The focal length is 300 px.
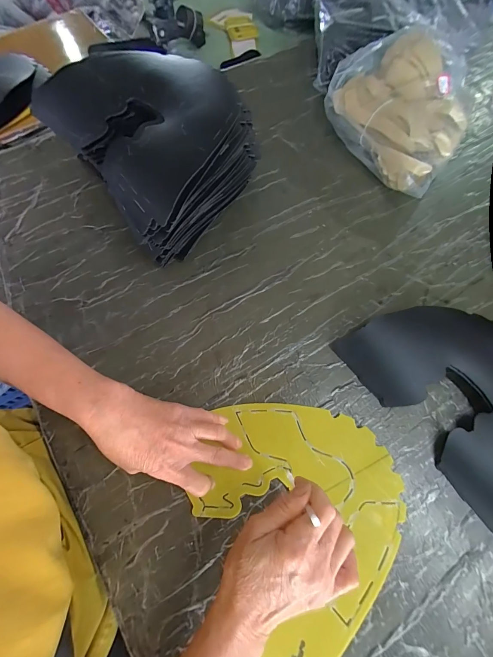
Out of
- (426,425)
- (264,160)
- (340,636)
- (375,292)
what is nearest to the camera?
(340,636)

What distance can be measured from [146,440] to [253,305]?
222 mm

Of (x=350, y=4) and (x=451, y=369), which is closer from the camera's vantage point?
(x=451, y=369)

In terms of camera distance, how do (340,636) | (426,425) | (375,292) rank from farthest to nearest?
(375,292) > (426,425) > (340,636)

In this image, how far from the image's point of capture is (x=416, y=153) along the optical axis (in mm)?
456

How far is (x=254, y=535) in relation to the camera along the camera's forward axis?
0.24 meters

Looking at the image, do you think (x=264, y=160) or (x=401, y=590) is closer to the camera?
(x=401, y=590)

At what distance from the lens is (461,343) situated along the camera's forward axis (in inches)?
15.05

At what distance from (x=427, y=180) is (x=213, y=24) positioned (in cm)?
68.7

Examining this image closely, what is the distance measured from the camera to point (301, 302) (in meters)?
0.42

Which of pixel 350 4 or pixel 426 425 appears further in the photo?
pixel 350 4

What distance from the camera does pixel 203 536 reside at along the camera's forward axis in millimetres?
311

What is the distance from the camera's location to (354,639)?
0.28m

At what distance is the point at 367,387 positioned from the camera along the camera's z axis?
378 millimetres

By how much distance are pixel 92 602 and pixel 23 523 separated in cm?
14.1

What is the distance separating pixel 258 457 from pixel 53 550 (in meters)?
0.20

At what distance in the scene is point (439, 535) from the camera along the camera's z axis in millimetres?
318

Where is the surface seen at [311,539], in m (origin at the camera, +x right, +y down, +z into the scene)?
(0.050, 0.161, 0.228)

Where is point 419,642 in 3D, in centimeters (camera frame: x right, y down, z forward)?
(16.3, 29.6, 28.2)

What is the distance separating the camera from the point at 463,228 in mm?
472

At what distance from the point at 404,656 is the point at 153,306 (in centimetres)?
45.3

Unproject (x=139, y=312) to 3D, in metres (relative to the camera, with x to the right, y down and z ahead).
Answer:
(-0.145, -0.021, 0.407)

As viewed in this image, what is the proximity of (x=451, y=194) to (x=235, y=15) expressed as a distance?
2.320 ft
